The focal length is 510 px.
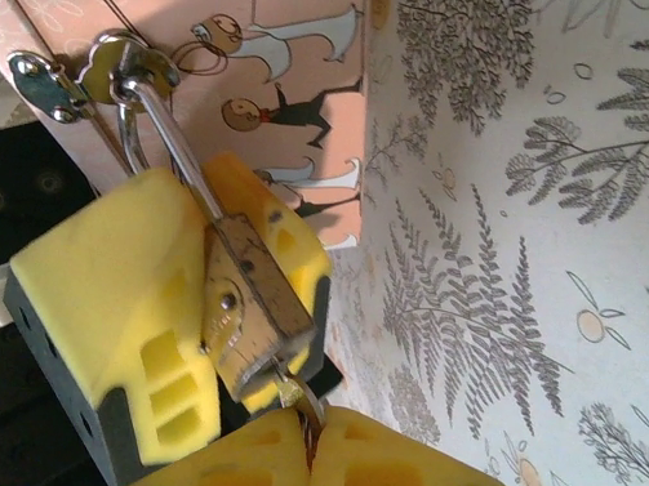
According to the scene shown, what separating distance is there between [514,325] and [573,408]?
2.9cm

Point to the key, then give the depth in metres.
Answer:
[301,397], 0.089 metres

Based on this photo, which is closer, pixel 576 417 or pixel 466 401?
pixel 576 417

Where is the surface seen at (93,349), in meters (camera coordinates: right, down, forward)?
(-0.040, 0.018, 0.084)

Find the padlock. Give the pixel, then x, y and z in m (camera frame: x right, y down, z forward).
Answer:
[253,310], at (-0.012, 0.011, 0.083)

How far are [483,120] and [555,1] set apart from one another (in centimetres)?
4.2

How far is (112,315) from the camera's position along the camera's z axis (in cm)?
8.4

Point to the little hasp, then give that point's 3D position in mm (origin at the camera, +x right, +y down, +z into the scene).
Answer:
(79, 70), at (-57, -40, 113)

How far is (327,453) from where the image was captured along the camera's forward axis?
0.073 metres

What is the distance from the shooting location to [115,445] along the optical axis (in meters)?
0.093

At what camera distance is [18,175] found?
15.3 centimetres

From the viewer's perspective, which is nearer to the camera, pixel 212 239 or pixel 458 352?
pixel 212 239

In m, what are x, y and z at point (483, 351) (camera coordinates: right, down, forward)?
(0.055, 0.038, 0.178)

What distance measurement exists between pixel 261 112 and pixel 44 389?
0.092m

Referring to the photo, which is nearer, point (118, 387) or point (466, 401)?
point (118, 387)

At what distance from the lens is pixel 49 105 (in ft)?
0.391

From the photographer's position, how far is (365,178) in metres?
0.275

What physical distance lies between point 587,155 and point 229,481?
0.098 metres

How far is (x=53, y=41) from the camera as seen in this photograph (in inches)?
4.19

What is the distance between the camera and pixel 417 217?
0.214 m
